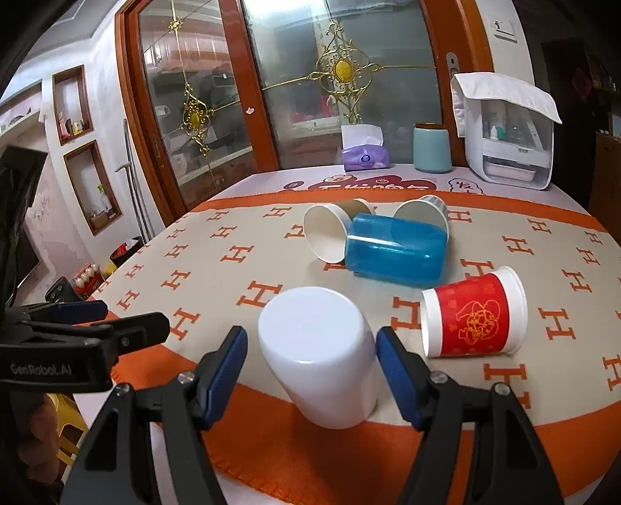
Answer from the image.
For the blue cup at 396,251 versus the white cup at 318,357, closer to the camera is the white cup.
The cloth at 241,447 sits 13.2cm from the camera.
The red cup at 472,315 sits 13.0cm from the camera.
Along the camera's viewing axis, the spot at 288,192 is 56.6cm out.
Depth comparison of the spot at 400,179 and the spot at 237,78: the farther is the spot at 237,78.
